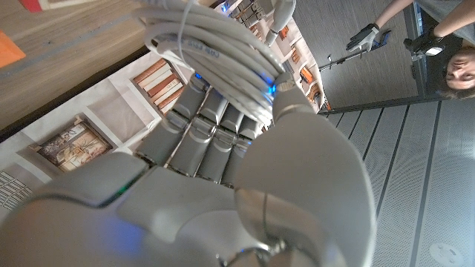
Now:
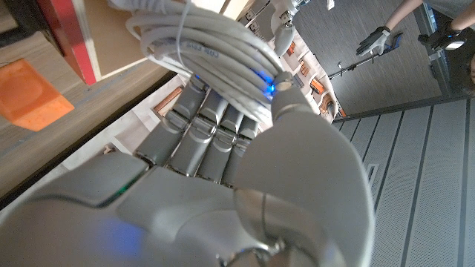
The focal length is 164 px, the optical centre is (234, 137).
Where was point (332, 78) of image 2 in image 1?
[321, 70]
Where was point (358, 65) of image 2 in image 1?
[346, 59]
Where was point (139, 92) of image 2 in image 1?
[116, 59]
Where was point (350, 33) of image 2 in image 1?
[343, 26]
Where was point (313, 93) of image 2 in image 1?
[302, 81]
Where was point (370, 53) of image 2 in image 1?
[359, 49]
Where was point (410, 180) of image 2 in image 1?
[381, 172]
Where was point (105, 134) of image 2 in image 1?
[76, 103]
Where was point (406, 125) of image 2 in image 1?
[383, 122]
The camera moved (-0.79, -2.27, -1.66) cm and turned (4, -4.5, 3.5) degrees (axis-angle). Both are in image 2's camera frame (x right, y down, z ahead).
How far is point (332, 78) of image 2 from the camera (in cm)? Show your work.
Match in image 1: (321, 70)
Lens distortion: small, but non-square pixels can throw off triangulation
Depth by eye ≈ 188.4 cm
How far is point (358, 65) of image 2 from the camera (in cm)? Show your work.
Match in image 1: (346, 59)
Lens distortion: small, but non-square pixels can throw off triangulation
Depth by eye ≈ 164.9 cm
